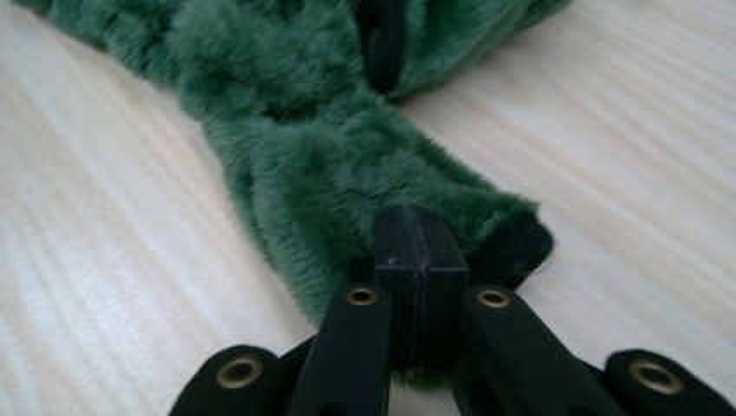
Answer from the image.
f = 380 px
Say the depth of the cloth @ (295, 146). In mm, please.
Measured from the camera, the cloth @ (295, 146) is 96 mm away.

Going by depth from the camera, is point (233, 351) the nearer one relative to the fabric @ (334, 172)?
yes

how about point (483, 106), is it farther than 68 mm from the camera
yes

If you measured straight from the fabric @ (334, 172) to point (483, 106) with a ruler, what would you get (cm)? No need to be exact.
The 3D distance between the fabric @ (334, 172) and point (483, 106) comes to 7 cm.

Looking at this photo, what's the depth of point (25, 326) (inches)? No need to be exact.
Measured from the camera, point (25, 326) is 4 in away.

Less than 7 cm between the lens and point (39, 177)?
no

